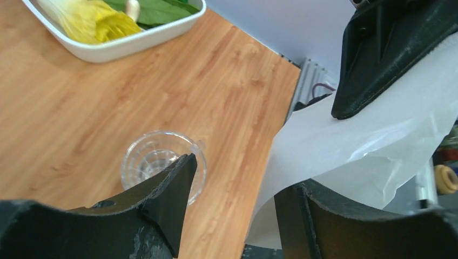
### Could you estimate how far the paper at (361, 153) is from the fingertips of the gripper (centimetres)?
7.4 cm

### Distance, please: fingertips to the white tray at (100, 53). (Unit: centimetres)
43.5 cm

